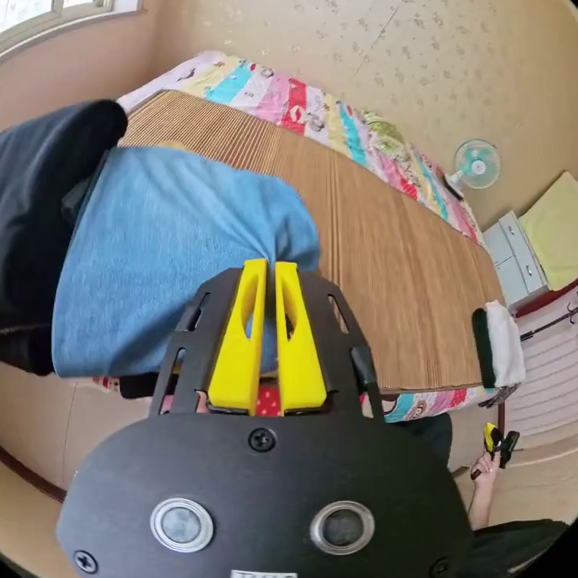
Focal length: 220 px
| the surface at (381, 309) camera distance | 523mm |
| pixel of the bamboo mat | (381, 250) |
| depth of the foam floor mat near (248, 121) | Not in frame |
